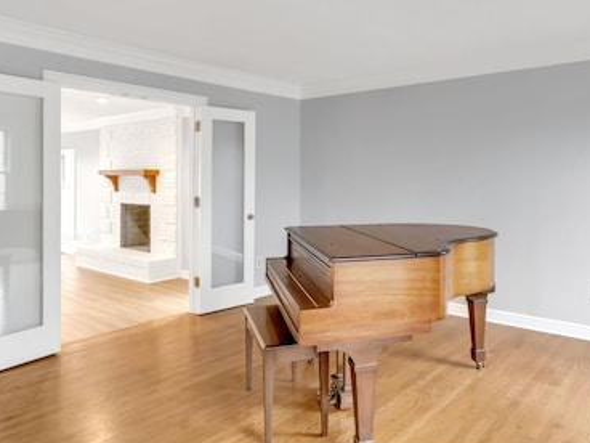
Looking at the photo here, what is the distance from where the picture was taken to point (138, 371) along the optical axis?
348cm

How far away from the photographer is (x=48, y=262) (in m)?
3.83

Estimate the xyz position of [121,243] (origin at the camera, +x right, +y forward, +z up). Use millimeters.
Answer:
(-2640, 7622, -301)

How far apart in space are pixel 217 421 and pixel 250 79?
11.6ft

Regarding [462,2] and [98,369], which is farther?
[98,369]

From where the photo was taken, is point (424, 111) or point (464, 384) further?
point (424, 111)

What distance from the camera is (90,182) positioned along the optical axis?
28.7 ft

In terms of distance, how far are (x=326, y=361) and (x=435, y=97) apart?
304cm

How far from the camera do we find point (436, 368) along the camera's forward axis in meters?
3.24

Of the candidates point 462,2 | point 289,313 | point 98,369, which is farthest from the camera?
point 98,369

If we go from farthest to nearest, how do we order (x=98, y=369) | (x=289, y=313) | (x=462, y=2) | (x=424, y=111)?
(x=424, y=111) → (x=98, y=369) → (x=462, y=2) → (x=289, y=313)

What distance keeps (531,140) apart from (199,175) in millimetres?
3175

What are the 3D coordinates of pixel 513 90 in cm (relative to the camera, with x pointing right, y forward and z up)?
(197, 384, 118)

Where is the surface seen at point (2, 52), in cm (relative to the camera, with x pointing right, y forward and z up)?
(-207, 352, 123)

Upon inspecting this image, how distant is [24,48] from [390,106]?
10.6 feet

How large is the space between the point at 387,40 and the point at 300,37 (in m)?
0.71

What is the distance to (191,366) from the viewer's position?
352 cm

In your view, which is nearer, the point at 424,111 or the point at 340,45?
the point at 340,45

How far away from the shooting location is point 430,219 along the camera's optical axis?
14.8 ft

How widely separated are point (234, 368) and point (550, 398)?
209 cm

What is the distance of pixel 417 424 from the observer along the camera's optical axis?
2.53 metres

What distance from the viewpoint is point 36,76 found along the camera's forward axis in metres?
3.69

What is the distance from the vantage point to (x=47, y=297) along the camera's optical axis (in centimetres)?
384
